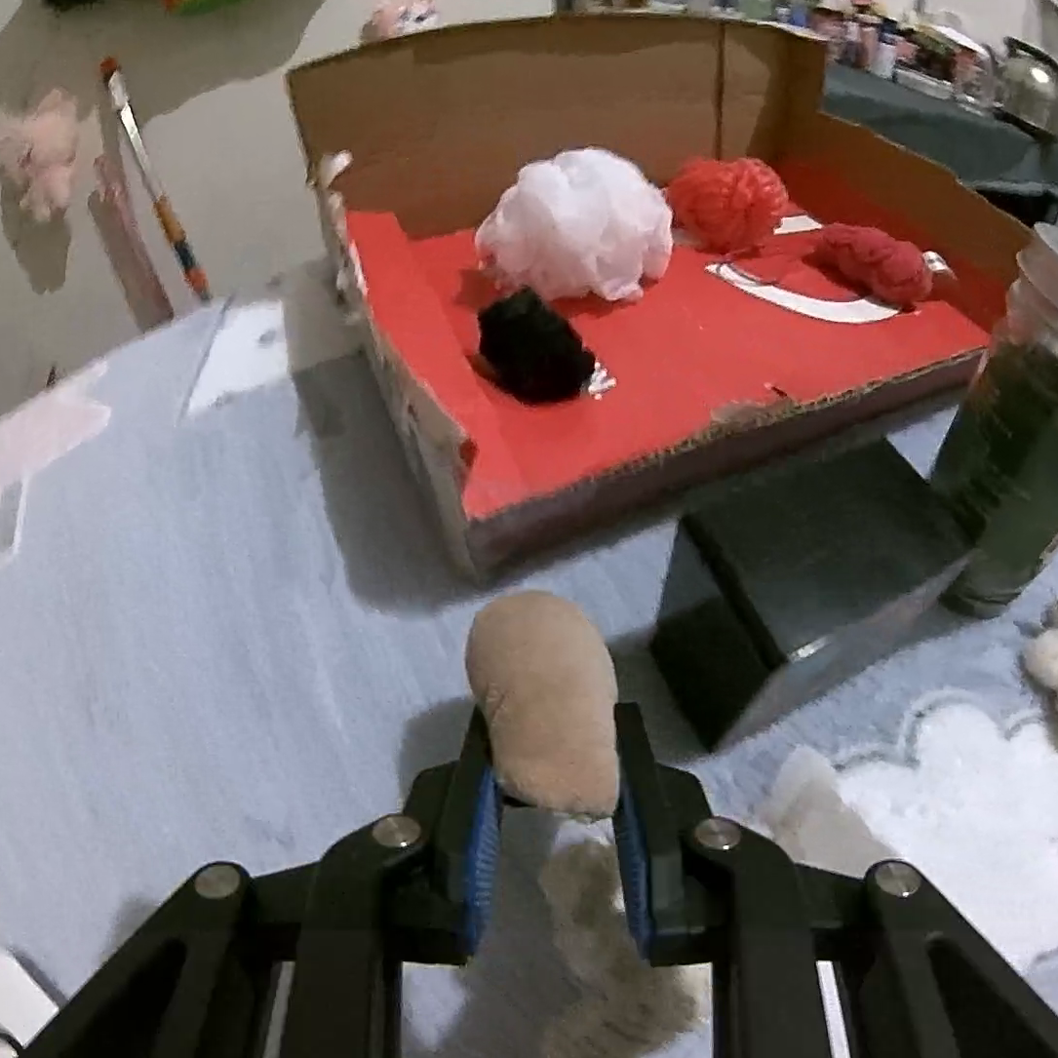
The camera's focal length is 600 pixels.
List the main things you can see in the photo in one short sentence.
I can see a gripper holding a beige object, a cardboard box with yarn and fluffy items in it, a dark box, a jar and a paintbrush.
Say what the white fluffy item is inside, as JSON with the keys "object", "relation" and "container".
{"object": "white fluffy item", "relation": "in", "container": "red-lined cardboard box"}
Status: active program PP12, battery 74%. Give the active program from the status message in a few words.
The program is PP12.
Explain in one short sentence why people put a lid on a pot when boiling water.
A lid traps heat and steam, so the water boils faster.
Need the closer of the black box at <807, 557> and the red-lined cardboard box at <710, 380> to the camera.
the black box
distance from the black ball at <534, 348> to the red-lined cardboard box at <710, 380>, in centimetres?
7.7cm
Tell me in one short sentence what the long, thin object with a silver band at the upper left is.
It looks like a paintbrush.
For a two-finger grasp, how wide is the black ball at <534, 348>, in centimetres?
3.6cm
